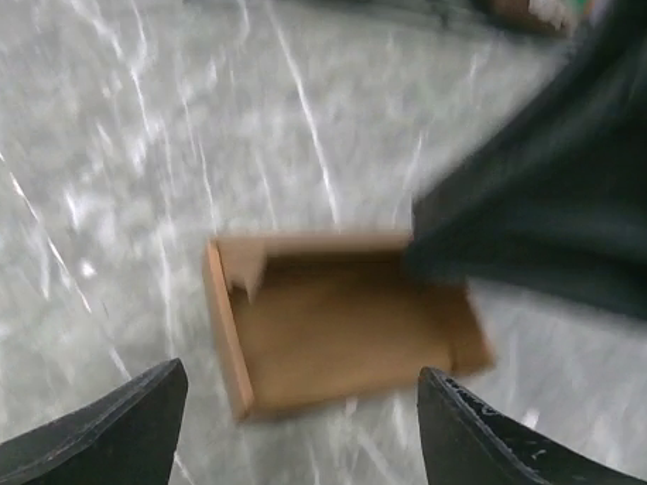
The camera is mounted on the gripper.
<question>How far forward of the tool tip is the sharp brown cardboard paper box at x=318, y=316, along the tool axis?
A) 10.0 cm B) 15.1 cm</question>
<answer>A) 10.0 cm</answer>
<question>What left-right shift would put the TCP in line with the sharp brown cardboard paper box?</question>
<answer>0.3 cm to the right</answer>
